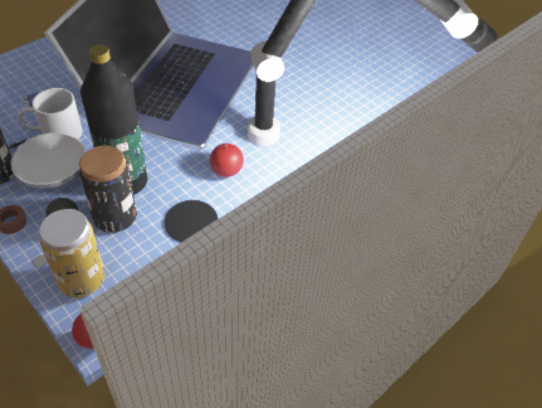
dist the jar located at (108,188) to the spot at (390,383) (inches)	43.3
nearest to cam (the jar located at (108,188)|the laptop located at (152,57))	jar
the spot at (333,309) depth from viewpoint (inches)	35.5
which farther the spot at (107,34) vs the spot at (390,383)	spot at (390,383)
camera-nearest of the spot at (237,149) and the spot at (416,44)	spot at (237,149)
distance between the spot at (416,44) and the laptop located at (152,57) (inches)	26.5
